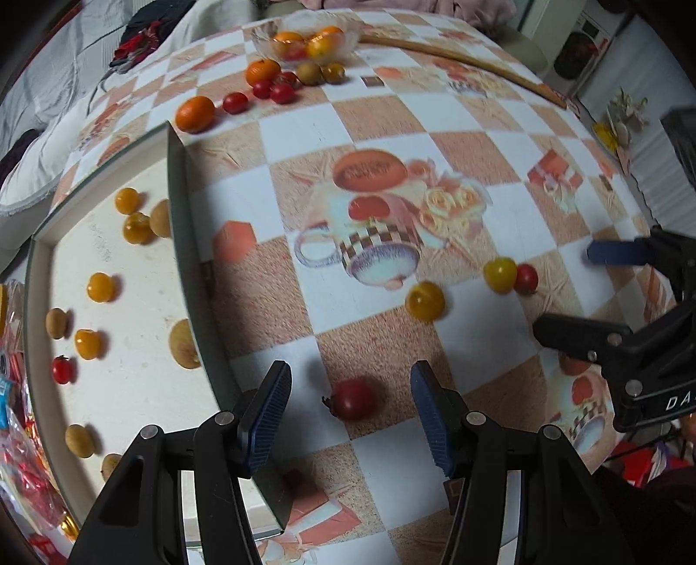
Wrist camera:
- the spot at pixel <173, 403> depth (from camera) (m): 0.126
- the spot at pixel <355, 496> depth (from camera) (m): 0.121
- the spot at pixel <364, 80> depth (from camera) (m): 0.209
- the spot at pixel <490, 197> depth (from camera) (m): 0.174
